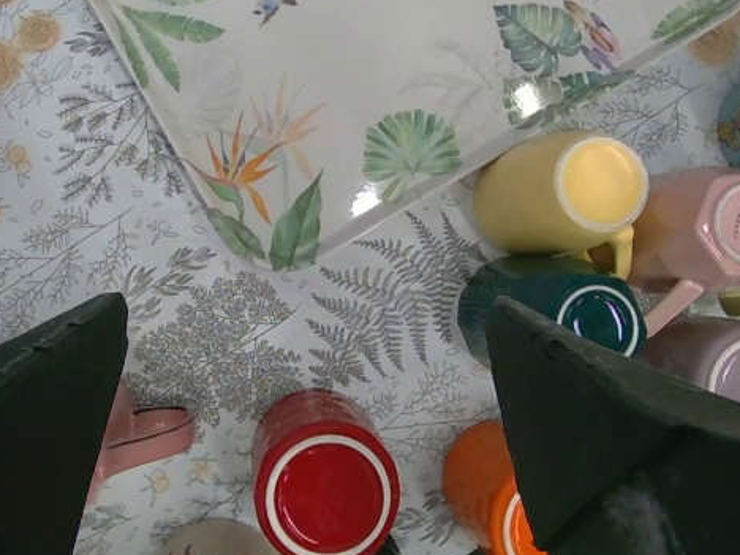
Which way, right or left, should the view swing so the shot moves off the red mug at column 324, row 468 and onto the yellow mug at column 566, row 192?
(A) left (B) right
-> (B) right
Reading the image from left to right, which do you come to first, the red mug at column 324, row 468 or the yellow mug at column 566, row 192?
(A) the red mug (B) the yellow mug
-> (A) the red mug
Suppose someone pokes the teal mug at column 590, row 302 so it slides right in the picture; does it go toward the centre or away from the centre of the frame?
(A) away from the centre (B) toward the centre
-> (A) away from the centre
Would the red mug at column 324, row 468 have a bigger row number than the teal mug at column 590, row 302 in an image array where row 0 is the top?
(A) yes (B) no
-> (A) yes
